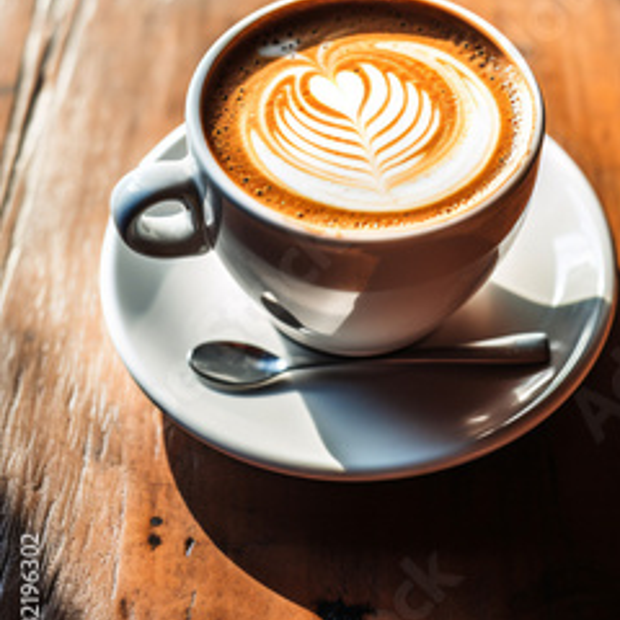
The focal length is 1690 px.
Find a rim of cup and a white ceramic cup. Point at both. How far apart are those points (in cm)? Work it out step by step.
Rim of cup: at (339, 231), depth ≈ 44.8 cm
White ceramic cup: at (319, 257), depth ≈ 44.0 cm
Gap in the image plane ≈ 0.8 cm
Depth gap = 44.8 − 44.0 = 0.8 cm
Distance = √(gap in the image plane² + depth gap²) = √(0.8² + 0.8²) = 1.1 cm
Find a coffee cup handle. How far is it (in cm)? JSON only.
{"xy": [161, 226], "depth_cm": 47.7}
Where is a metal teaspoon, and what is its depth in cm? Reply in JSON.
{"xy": [280, 365], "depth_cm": 47.3}
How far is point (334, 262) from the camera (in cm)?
43.9
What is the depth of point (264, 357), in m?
0.476
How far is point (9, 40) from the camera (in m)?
0.592
